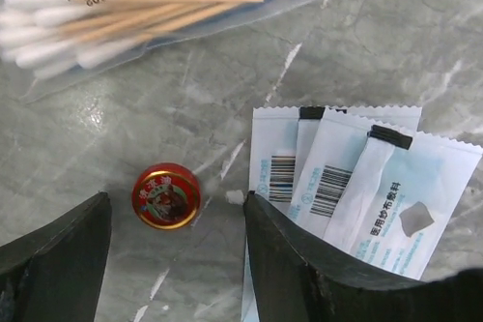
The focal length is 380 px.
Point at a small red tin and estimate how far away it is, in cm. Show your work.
Location: (167, 190)
Endpoints: (131, 195), (200, 195)
Size in pixels = 200 − 131 = 69 px
Physical size ≈ 2.6 cm
Distance = focal length × physical size ÷ size in pixels = 380 × 2.6 ÷ 69 = 14.3 cm
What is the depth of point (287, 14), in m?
0.128
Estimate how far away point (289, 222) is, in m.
0.110
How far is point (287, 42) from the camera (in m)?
0.131
